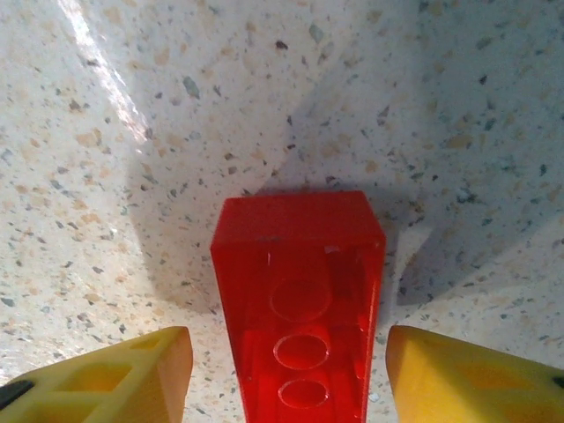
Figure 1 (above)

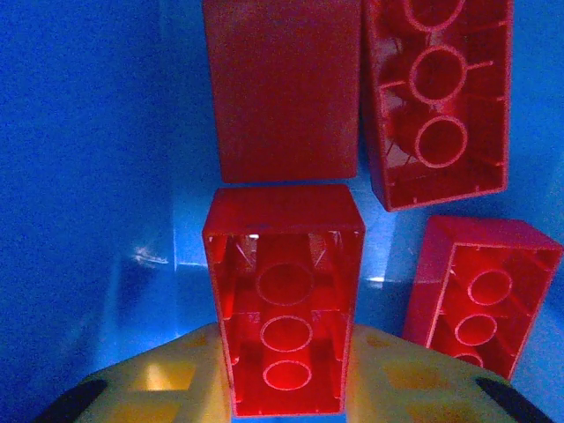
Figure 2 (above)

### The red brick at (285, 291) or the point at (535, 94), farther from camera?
The point at (535, 94)

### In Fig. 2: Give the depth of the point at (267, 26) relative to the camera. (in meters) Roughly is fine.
0.07 m

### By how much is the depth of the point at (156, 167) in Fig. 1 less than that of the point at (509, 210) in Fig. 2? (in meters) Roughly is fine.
0.04 m

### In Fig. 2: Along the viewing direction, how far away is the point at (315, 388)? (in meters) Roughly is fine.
0.09 m

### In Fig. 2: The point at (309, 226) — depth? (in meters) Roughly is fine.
0.07 m

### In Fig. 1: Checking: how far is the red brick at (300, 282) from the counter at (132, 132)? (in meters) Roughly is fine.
0.05 m

